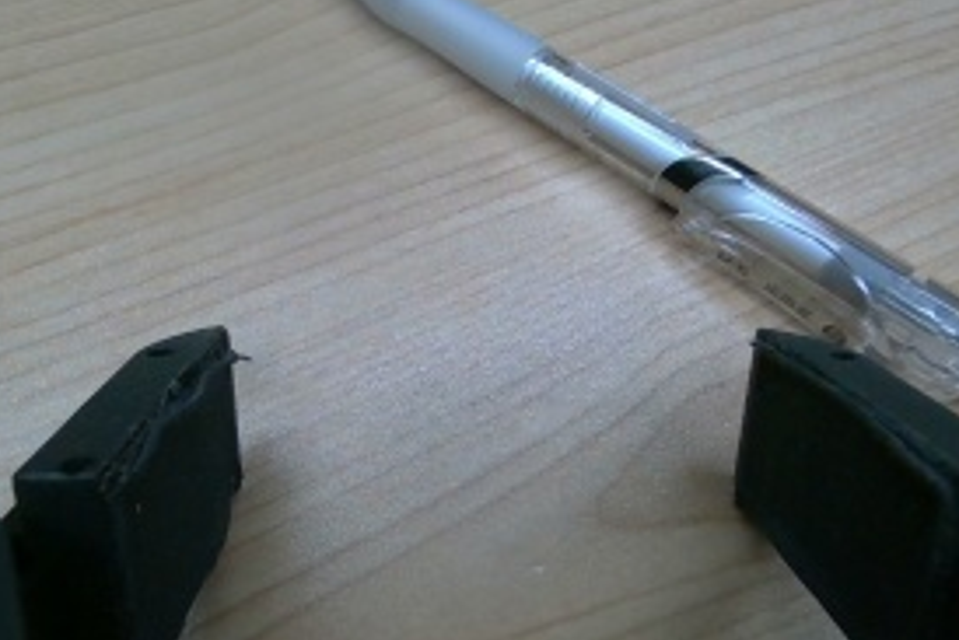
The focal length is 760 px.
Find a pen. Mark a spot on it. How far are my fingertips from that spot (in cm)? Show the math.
Where the fingertips would meet: at (481, 386), depth ≈ 11.4 cm
Pen: at (852, 292), depth ≈ 11.3 cm
Forward = object depth − fingertip depth = 11.3 − 11.4 = -0.1 cm
Right of the fingertips ≈ 5.6 cm
Down from the fingertips ≈ -1.4 cm
Distance = √(forward² + right² + down²) = √((-0.1)² + 5.6² + (-1.4)²) = 5.8 cm
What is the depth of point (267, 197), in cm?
13.0
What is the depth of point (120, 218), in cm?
12.7
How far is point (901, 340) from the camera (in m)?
0.110
